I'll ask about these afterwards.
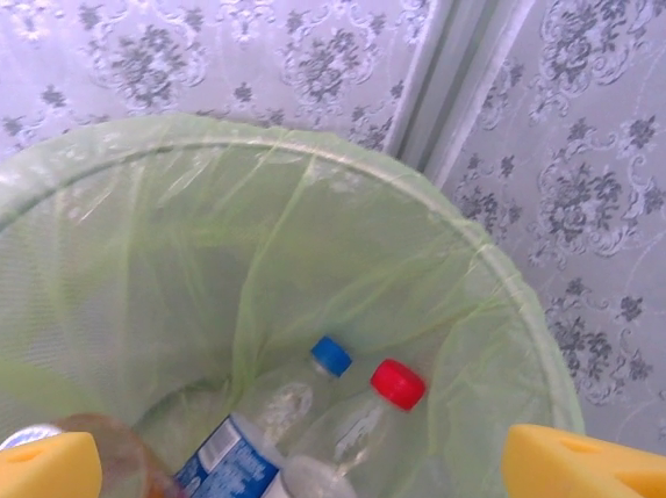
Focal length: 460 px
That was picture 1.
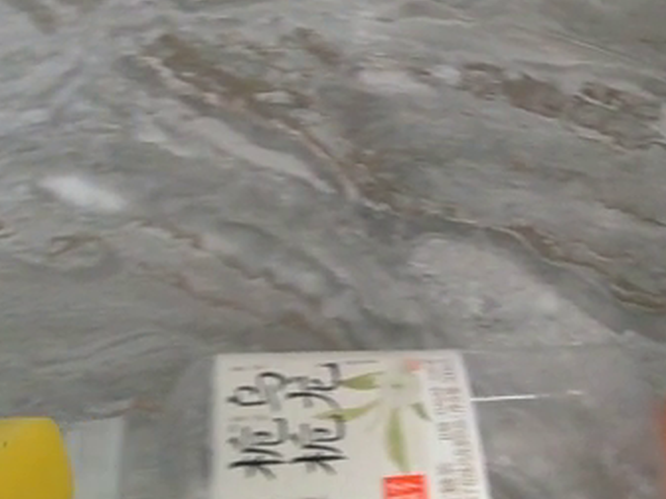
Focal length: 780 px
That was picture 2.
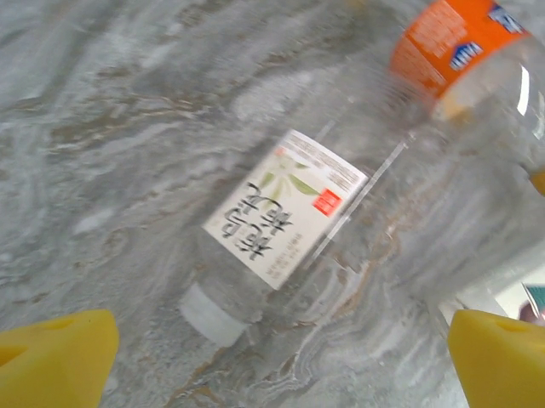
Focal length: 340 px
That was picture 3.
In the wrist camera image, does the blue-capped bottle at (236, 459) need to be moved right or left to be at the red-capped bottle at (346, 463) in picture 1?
Right.
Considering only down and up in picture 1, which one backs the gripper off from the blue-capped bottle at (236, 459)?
Up.
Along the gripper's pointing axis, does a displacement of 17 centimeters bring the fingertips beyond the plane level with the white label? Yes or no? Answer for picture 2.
Yes.
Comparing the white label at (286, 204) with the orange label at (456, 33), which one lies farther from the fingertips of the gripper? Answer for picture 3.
The orange label.
